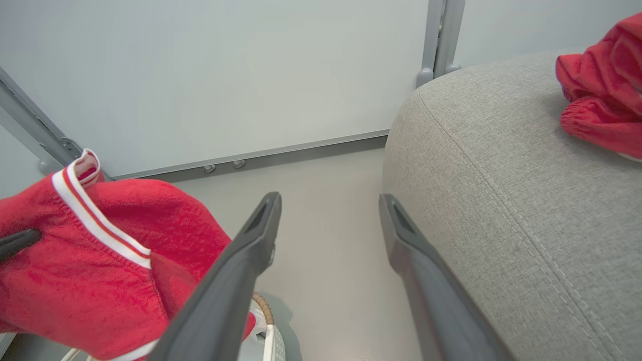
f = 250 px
Relative to the camera, the spot at (406, 114) sits at a depth of 35.2 centimeters.
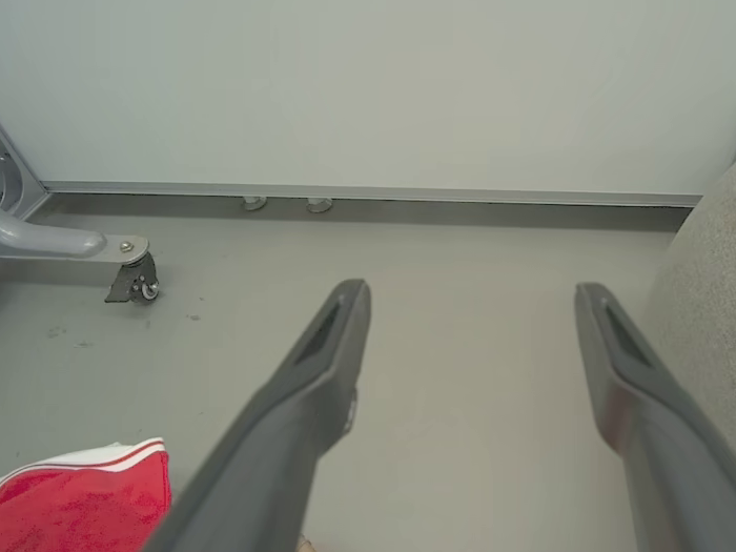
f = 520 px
Relative to the camera, the spot at (470, 504) sits at a depth of 47.1 centimeters.
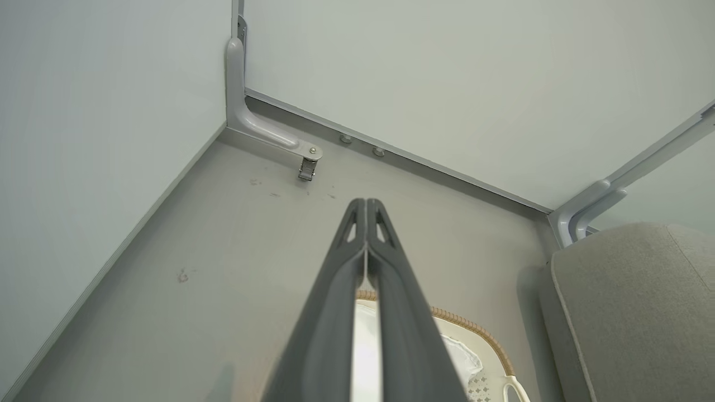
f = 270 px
Relative to the camera, the spot at (539, 113) sits at a depth of 59.6 centimeters.
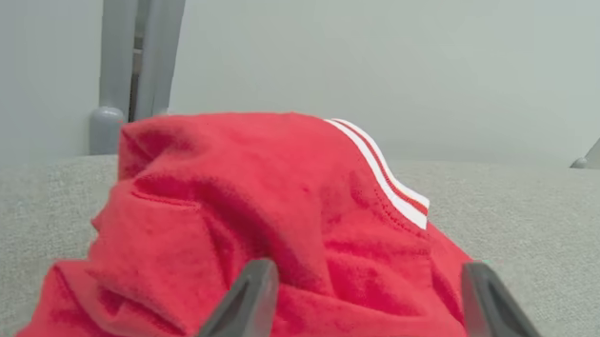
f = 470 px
Relative to the camera, the spot at (13, 321) sits at a depth of 22.7 centimeters.
